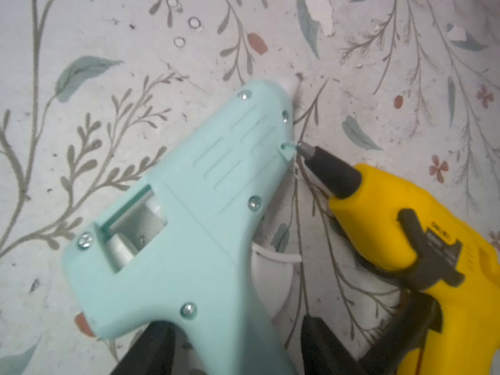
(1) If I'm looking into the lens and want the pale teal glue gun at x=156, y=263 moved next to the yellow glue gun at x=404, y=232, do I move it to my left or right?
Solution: Left.
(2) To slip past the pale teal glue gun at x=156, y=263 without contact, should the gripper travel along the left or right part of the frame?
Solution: Right.
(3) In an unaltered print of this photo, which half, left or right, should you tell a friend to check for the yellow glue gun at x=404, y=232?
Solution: Right.
